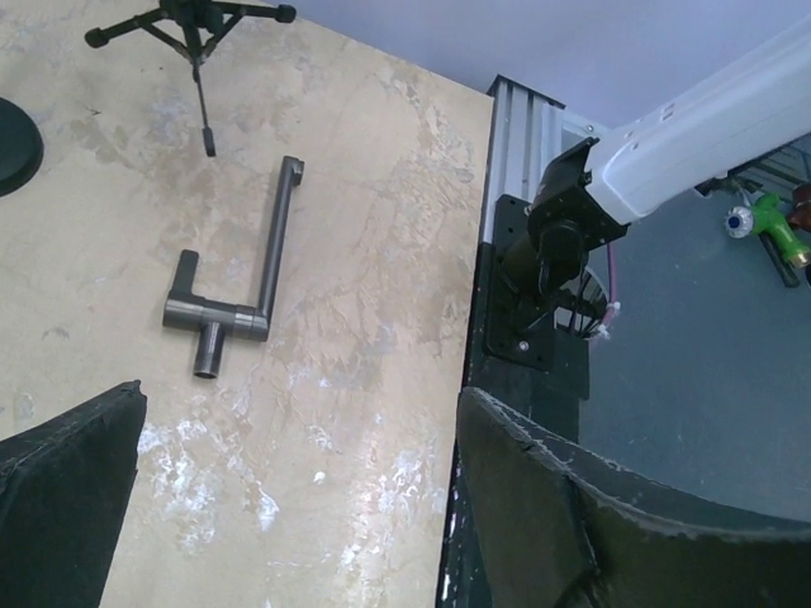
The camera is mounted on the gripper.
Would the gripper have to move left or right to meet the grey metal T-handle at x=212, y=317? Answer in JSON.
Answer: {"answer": "left"}
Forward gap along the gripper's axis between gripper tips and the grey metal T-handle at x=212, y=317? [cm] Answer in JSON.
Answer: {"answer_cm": 20.2}
